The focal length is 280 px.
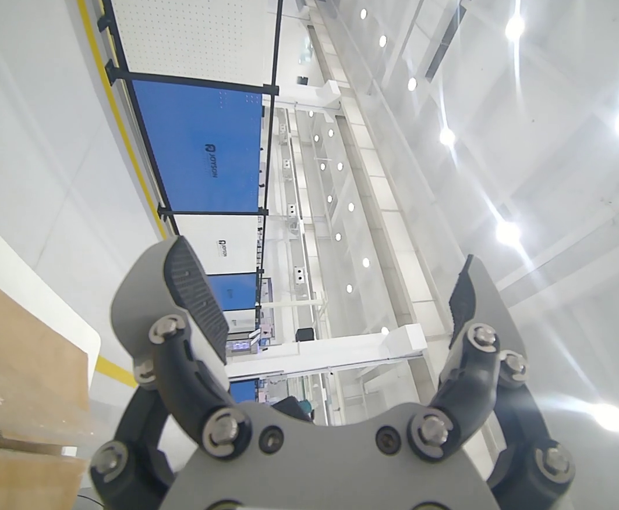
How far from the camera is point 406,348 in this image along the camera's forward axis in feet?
17.747

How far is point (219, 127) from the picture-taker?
229.1cm

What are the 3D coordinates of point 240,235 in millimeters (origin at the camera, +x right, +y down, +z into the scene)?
(-841, -247, 3481)

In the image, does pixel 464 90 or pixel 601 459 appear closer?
pixel 601 459

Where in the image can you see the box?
(4, 344)

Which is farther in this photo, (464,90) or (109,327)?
(464,90)

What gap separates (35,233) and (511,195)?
18.951ft

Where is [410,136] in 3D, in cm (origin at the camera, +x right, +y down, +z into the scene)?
(249.0, -293.3, 657.7)

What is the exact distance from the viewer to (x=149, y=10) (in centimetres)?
161.7

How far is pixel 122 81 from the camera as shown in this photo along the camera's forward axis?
198.5 centimetres

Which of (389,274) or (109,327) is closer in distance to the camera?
(109,327)

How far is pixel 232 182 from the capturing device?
2784 millimetres

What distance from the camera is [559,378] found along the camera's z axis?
12.279 ft

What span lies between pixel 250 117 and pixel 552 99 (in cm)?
471.2

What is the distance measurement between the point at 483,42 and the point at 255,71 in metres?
5.343

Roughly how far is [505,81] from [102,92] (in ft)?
19.133

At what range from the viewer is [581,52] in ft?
11.095

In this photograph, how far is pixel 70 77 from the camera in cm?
147.3
